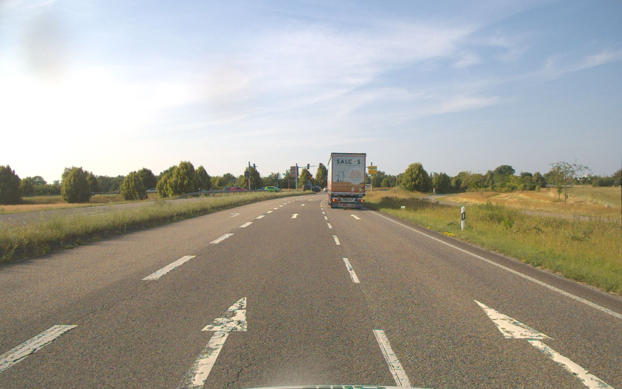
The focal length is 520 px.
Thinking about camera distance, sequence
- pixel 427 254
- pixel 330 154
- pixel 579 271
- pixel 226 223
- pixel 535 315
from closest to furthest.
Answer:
pixel 535 315 < pixel 579 271 < pixel 427 254 < pixel 226 223 < pixel 330 154

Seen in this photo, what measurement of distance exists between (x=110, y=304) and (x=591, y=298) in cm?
671

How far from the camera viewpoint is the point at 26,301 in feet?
22.5

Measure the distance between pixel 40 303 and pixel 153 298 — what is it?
1406 mm

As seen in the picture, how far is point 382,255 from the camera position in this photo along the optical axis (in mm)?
11992

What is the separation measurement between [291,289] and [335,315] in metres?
1.59

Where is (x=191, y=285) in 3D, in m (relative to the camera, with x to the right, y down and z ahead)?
(-1.92, 1.39, 8.08)

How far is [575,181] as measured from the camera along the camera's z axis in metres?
43.0

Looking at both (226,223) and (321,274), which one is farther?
(226,223)

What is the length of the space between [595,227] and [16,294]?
58.3 feet

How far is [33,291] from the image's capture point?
25.1 feet

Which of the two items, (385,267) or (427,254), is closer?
(385,267)

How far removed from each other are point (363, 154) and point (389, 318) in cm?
3265

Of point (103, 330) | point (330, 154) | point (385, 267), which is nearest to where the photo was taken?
point (103, 330)

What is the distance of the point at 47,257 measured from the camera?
11.3m

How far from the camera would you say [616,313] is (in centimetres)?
665

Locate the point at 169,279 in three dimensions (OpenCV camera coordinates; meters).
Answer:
(-2.43, 1.39, 8.65)

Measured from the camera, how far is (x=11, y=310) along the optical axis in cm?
647

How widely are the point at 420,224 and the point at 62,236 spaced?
590 inches

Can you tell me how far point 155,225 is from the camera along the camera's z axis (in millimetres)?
20540

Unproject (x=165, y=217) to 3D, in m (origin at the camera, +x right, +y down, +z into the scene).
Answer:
(-6.63, 1.10, 22.96)

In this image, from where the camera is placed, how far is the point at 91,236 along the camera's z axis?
1487 cm

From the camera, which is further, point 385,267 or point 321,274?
point 385,267
